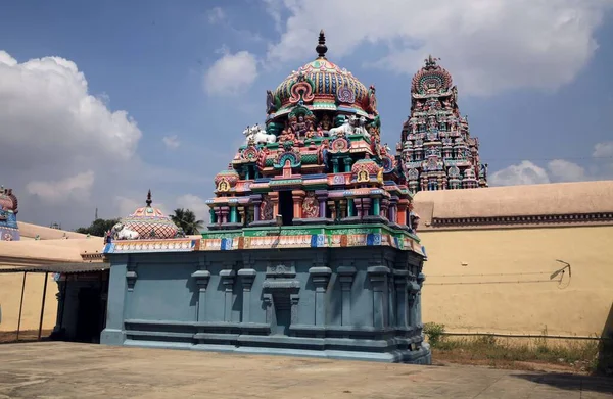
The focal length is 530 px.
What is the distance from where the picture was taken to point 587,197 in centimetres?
2448

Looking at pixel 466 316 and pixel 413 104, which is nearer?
pixel 466 316

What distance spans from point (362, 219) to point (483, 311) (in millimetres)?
9878

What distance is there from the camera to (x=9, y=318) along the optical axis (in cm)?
2738

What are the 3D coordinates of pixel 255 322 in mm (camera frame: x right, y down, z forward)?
(-1667, 4075, 17562)

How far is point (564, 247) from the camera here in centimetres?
2383

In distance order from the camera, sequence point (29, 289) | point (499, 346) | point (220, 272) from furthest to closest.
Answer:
point (29, 289), point (499, 346), point (220, 272)

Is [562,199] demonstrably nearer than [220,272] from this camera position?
No

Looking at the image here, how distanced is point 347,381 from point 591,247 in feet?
54.5

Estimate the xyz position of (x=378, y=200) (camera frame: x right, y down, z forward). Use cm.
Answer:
(249, 4, 1839)

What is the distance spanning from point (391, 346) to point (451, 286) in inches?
386

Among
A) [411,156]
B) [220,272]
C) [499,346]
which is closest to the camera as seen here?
[220,272]

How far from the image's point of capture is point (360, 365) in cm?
1452

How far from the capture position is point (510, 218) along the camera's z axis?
25.0 metres

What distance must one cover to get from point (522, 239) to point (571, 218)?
2264 mm

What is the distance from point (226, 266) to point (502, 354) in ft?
40.2

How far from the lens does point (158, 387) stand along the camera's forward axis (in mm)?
10281

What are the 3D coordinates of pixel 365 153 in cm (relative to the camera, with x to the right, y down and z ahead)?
(212, -166, 1927)

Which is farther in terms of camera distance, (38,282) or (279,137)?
(38,282)

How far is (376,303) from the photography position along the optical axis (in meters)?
16.2

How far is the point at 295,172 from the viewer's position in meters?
19.5

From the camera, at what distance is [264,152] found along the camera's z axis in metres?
20.4

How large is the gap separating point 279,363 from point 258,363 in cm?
56
